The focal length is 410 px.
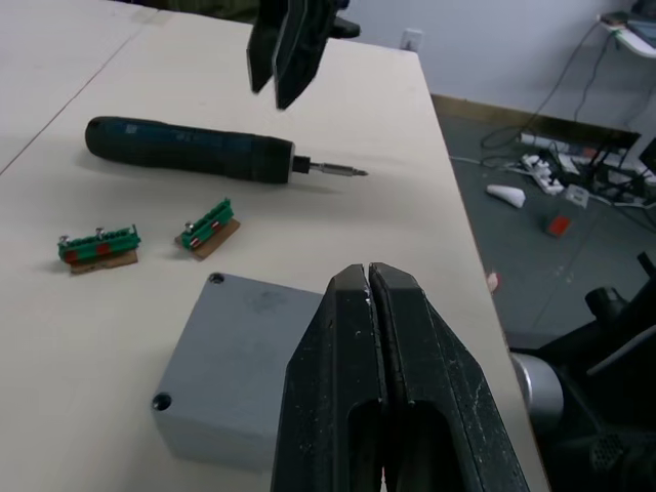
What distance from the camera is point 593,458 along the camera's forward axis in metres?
0.30

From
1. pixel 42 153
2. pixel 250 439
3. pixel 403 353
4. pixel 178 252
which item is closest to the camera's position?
pixel 403 353

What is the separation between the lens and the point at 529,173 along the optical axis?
1665mm

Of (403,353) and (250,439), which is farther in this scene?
(250,439)

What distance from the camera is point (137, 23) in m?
0.56

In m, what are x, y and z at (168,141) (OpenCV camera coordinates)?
(-0.127, -0.081, 0.324)

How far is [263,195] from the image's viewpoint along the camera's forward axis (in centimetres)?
34.1

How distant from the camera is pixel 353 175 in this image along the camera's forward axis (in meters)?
0.37

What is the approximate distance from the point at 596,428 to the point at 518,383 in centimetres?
17.0

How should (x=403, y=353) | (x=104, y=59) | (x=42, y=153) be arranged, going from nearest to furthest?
1. (x=403, y=353)
2. (x=42, y=153)
3. (x=104, y=59)

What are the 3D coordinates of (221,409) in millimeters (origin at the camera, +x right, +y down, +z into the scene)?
(-43, 68, 165)

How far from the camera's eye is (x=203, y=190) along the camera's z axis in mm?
333

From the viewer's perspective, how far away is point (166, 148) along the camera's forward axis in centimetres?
32.5

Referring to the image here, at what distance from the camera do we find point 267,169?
1.103 feet

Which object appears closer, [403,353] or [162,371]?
[403,353]

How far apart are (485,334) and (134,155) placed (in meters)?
0.30

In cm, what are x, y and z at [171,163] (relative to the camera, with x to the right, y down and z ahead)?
(-12.9, -6.6, 33.4)

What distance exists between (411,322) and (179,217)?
272 mm

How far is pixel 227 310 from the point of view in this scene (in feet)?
0.65

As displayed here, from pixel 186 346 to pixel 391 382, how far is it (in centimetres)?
14.3

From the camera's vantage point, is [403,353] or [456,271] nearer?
[403,353]

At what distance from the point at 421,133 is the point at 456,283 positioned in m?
0.22

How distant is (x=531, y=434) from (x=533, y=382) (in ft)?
0.50
